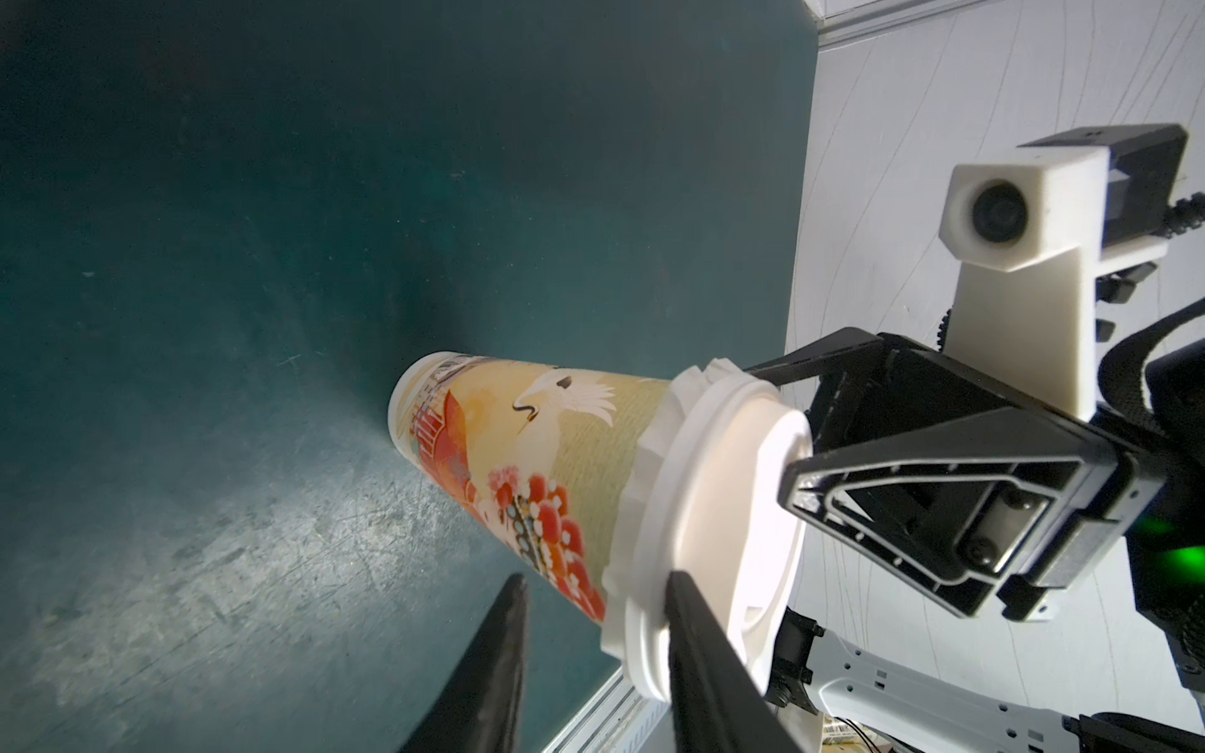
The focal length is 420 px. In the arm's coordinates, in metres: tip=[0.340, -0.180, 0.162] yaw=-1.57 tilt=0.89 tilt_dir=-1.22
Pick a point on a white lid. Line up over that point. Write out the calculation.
White lid: pixel (700, 521)
Where the gripper would land: (597, 604)
Error right in the image ~ 0.020 m
Error up in the image ~ 0.016 m
Image right, in the arm's axes = (cos(yaw), sin(yaw)) = (cos(-1.57), sin(-1.57)) = (0.001, -1.000)
Image up, in the arm's axes = (-sin(yaw), cos(yaw)) = (1.000, 0.001)
Move = error right * image right + error up * image up = 0.020 * (0.001, -1.000) + 0.016 * (1.000, 0.001) = (0.016, -0.020) m
Goal = tip + move = (0.340, -0.180) + (0.016, -0.020) = (0.356, -0.200) m
Distance to move = sqrt(0.016**2 + (-0.020)**2) = 0.026 m
Already lined up (within 0.02 m)? 0.026 >= 0.02, so no
